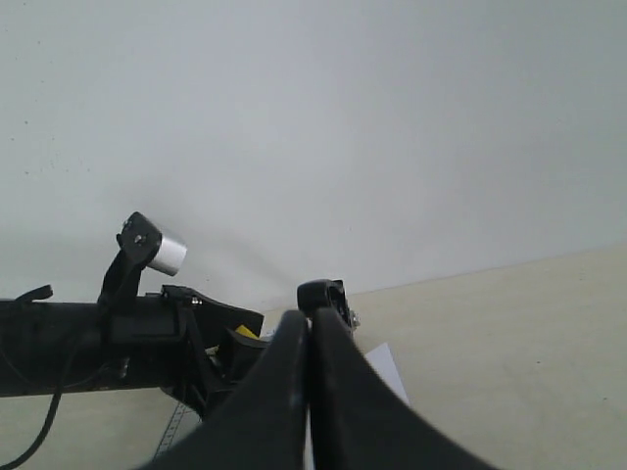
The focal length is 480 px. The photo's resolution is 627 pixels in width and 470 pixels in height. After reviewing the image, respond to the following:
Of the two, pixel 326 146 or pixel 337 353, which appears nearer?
pixel 337 353

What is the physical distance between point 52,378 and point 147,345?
58 mm

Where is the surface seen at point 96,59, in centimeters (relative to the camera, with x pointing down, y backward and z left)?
(-20.5, -64.5, 28.5)

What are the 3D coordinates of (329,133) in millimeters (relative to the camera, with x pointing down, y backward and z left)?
(-108, -646, -24)

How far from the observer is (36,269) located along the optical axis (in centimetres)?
74.9

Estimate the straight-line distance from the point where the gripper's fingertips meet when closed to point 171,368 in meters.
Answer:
0.26

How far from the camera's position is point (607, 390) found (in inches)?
16.72

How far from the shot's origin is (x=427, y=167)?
2.128 feet

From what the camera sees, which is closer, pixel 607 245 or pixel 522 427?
pixel 522 427

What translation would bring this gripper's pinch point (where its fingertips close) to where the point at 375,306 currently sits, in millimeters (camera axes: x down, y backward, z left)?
(96, -545, -88)

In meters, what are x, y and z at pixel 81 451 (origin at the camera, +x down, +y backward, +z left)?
(0.253, -0.517, 0.244)

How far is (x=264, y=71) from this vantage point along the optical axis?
2.064ft

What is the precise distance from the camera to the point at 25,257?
74.4 cm

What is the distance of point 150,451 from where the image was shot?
1.609 ft

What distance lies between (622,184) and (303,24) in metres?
0.46

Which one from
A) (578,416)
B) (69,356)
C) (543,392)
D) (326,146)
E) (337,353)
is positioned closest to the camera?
(337,353)

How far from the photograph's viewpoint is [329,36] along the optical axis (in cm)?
60.8

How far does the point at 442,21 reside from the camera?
23.29 inches

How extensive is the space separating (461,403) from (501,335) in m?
0.12

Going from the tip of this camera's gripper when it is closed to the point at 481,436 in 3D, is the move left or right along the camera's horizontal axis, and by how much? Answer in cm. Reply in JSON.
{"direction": "right", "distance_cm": 14.3}

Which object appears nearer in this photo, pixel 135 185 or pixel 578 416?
pixel 578 416

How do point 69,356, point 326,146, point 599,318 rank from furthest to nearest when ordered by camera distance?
point 326,146, point 599,318, point 69,356

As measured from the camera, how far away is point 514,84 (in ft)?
1.99

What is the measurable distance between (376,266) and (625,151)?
0.35 meters

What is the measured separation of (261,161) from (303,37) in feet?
0.56

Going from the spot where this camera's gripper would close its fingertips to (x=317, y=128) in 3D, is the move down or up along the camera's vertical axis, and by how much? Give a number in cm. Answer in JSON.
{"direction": "up", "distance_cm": 14.6}

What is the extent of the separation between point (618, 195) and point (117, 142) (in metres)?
0.68
